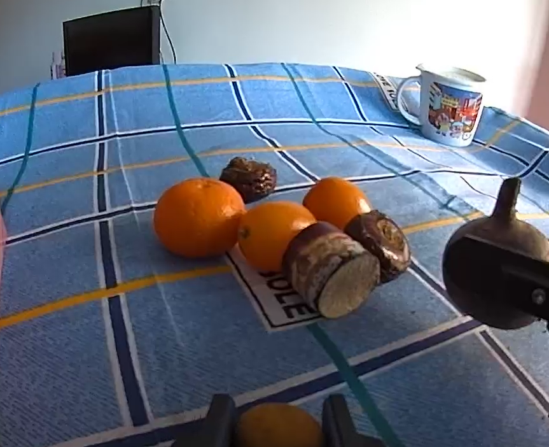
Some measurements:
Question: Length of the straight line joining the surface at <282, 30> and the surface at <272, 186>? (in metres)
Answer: Best guess: 1.283 m.

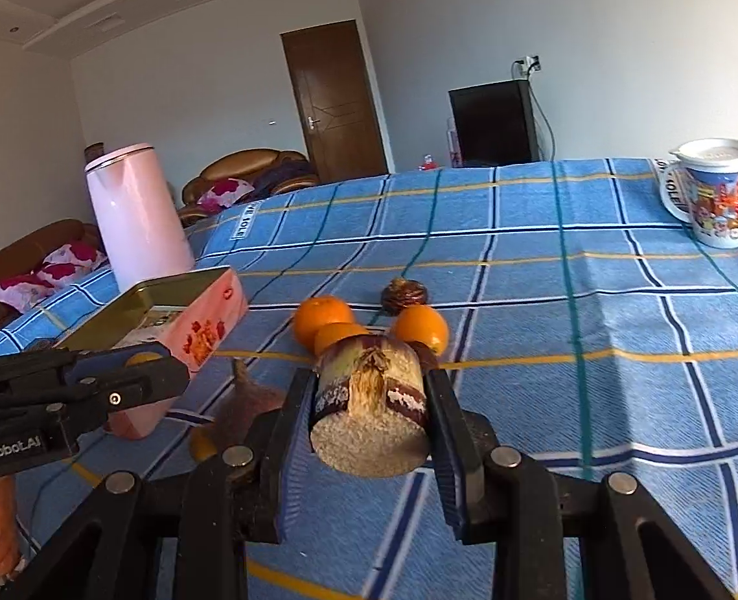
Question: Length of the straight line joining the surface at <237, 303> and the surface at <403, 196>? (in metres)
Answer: Best guess: 0.264 m.

